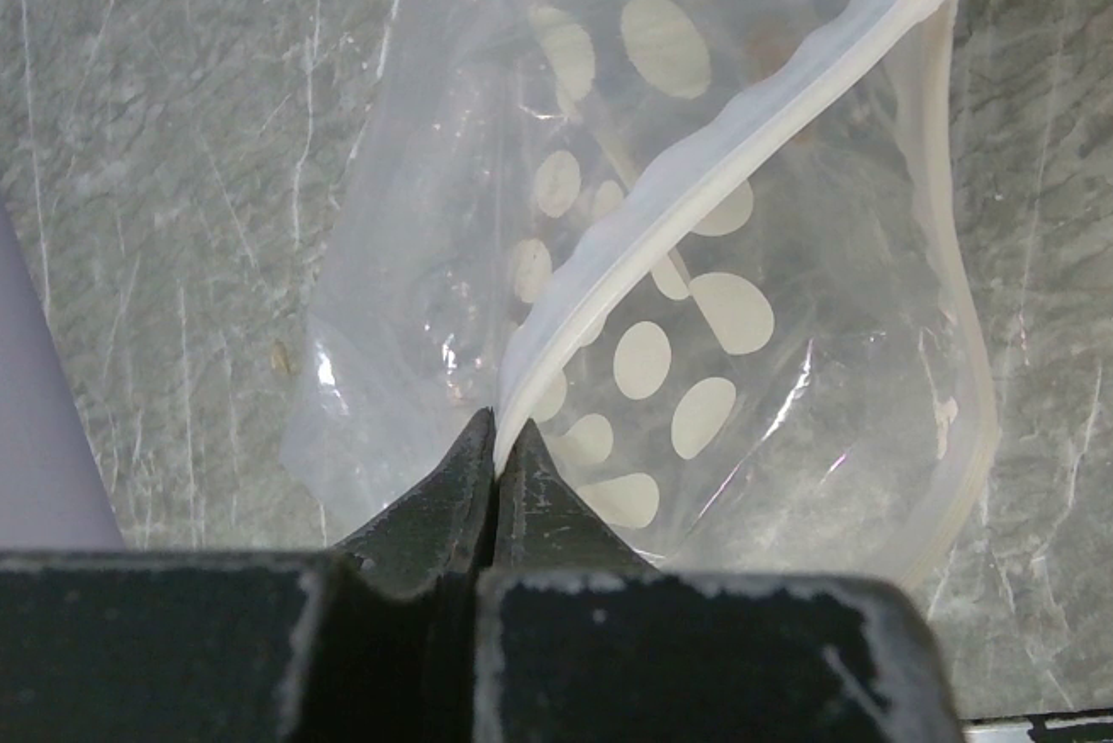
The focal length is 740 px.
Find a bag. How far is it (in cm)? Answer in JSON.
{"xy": [758, 310], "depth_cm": 32.2}
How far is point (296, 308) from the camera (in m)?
0.414
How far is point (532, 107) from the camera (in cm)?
34.2
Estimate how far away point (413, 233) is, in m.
0.378
